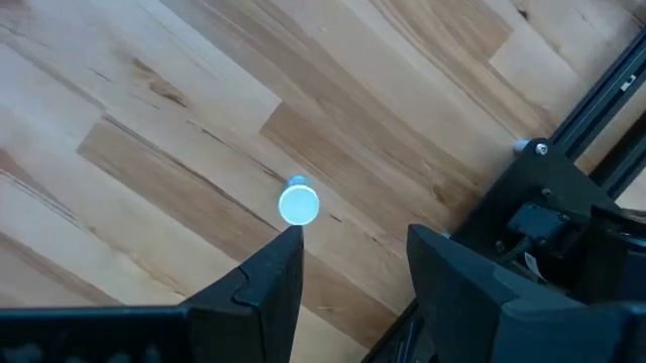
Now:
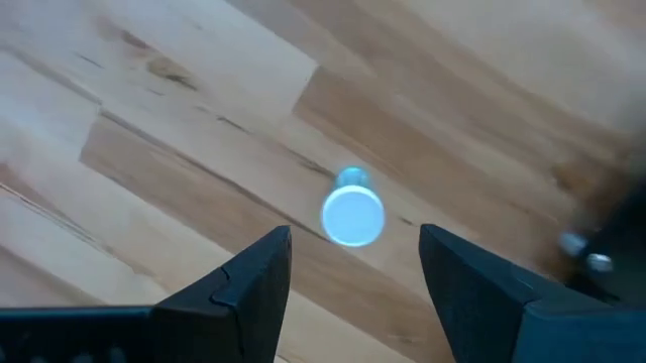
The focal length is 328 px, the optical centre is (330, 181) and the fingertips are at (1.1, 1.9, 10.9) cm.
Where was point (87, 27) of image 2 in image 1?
[102, 50]
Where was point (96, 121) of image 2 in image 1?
[98, 122]
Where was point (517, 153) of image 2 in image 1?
[412, 175]
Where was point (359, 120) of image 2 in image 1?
[307, 142]
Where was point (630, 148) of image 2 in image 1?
[479, 179]
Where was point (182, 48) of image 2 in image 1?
[180, 76]
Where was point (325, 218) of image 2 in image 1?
[280, 208]
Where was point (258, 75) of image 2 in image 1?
[237, 103]
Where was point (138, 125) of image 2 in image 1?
[135, 129]
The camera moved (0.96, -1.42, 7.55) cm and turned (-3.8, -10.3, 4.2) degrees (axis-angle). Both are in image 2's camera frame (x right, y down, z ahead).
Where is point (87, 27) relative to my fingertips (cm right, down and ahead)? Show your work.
Same point in image 1: (102, 50)
Lens distortion: small
Corrected for the turn = (102, 50) rotated by (3.8, 10.3, -4.2) degrees = (167, 53)
Disparity in x = 167 - 87 = 80 px
Pixels from centre = 167 - 330 = -163 px
Depth = (focal length * move right - pixels from centre * move ahead) / disparity = (328 * 0.96 - (-163) * 7.55) / 80 = (314.88 - (-1230.65)) / 80 = 1545.53 / 80 = 19.3 cm
Right of the camera: about -14.5 cm
Down from the camera: about -9.2 cm
From the fingertips = (right, down, depth) - fingertips = (-14.5, -9.2, 19.3) - (1.1, 1.9, 10.9) = (-15.6, -11.1, 8.4) cm
Is that point where the fingertips would close? no
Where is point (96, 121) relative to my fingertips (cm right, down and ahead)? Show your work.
Same point in image 1: (98, 122)
Lens distortion: small
Corrected for the turn = (98, 122) rotated by (3.8, 10.3, -4.2) degrees = (171, 120)
Disparity in x = 171 - 96 = 75 px
Pixels from centre = 171 - 330 = -159 px
Depth = (focal length * move right - pixels from centre * move ahead) / disparity = (328 * 0.96 - (-159) * 7.55) / 75 = (314.88 - (-1200.45)) / 75 = 1515.33 / 75 = 20.2 cm
Right of the camera: about -14.6 cm
Down from the camera: about -3.8 cm
From the fingertips = (right, down, depth) - fingertips = (-14.6, -3.8, 20.2) - (1.1, 1.9, 10.9) = (-15.7, -5.7, 9.3) cm
Is that point where the fingertips would close? no
